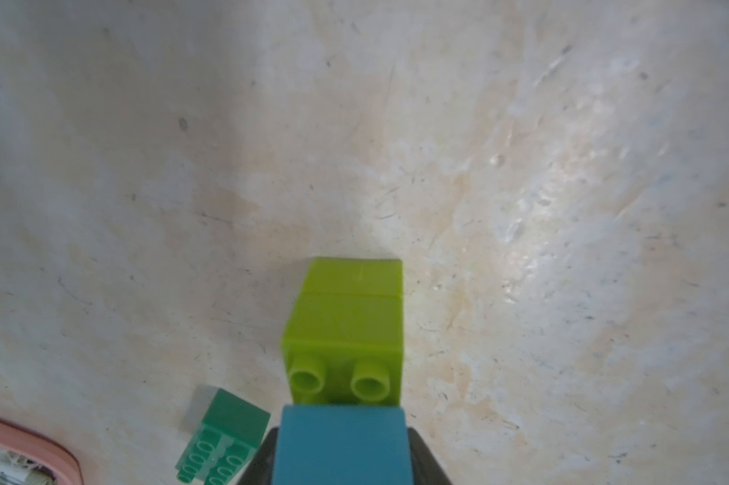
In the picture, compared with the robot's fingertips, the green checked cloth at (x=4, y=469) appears lower.
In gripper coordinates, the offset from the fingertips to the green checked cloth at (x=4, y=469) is 266 mm left, 159 mm down and 86 mm forward.
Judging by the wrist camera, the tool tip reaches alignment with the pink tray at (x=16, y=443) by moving down.
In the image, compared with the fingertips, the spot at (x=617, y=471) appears lower.
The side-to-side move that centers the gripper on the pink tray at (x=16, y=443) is 239 mm left.
